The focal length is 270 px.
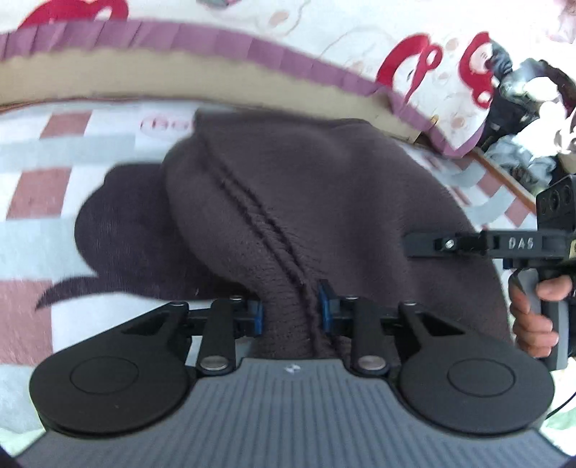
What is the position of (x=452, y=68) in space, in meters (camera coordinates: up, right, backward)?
(0.412, 0.412, -0.501)

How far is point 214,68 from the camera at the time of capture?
336 millimetres

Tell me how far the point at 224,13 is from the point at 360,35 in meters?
0.249

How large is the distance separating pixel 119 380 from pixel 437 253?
0.204 meters

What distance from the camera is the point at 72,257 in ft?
0.477

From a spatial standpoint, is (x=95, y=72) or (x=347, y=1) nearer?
(x=95, y=72)

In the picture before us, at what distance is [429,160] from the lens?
678 millimetres

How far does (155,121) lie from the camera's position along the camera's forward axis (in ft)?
0.967

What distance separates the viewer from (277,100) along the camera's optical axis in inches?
17.34

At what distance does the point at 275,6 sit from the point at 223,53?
4.30 inches

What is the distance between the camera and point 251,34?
0.315 m

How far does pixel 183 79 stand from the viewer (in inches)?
12.98

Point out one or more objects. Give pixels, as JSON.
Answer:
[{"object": "dark brown knitted sweater", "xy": [324, 187]}]

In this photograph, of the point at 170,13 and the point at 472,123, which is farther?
the point at 472,123

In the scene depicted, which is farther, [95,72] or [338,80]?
[338,80]

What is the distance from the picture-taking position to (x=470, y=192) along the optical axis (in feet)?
2.234

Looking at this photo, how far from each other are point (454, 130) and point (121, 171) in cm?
79.3

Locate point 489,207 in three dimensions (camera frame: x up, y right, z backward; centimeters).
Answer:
(6.6, 59.8, -64.6)
